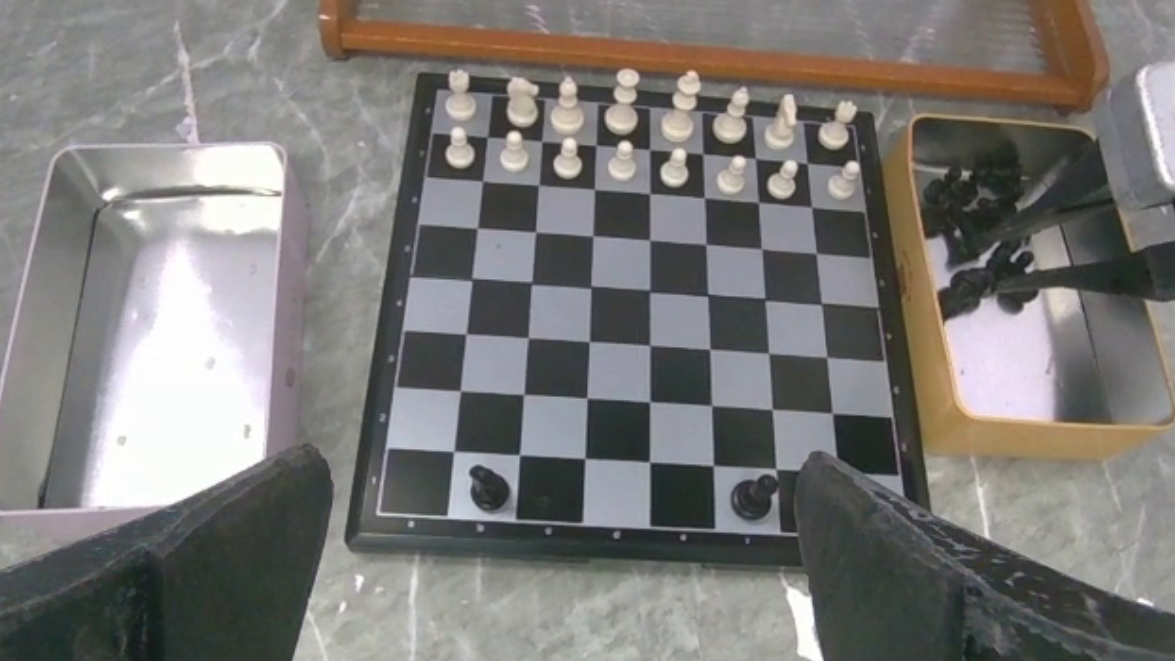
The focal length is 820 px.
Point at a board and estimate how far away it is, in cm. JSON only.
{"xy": [643, 331], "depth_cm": 42.8}
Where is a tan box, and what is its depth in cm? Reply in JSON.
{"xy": [1043, 386], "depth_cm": 45.3}
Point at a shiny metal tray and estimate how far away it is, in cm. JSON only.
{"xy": [146, 401], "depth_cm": 40.6}
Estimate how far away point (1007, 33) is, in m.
0.57
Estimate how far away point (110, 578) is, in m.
0.09
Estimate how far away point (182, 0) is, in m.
0.52
